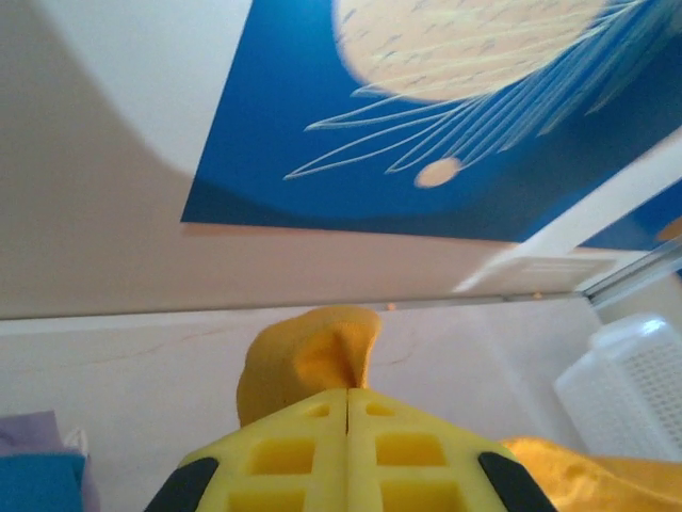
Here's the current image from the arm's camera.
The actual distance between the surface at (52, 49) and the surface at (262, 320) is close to thirty-one centimetres.
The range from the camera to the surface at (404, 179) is thirty-four centimetres.
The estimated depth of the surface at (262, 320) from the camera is forty-five centimetres.
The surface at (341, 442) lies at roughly seven centimetres from the camera.
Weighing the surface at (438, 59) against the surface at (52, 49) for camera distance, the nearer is the surface at (52, 49).
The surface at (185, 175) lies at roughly twenty-seven centimetres from the camera.
